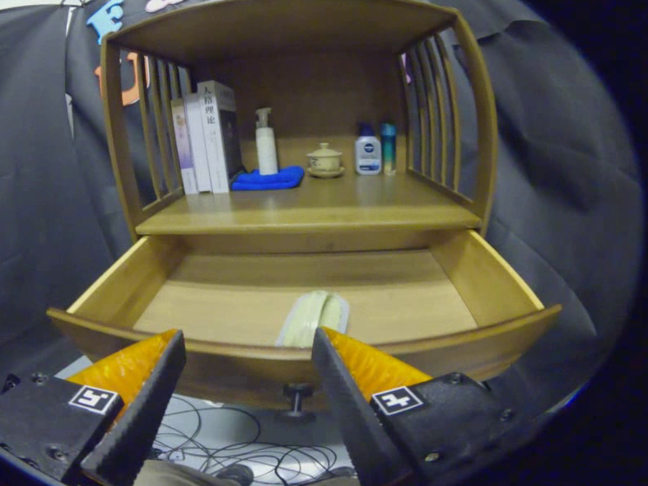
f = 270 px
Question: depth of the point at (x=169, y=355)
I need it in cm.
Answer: Depth: 9.9 cm.

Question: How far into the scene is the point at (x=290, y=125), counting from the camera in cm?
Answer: Estimated at 55.9 cm.

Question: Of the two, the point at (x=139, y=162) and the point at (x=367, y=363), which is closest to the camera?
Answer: Should be the point at (x=367, y=363).

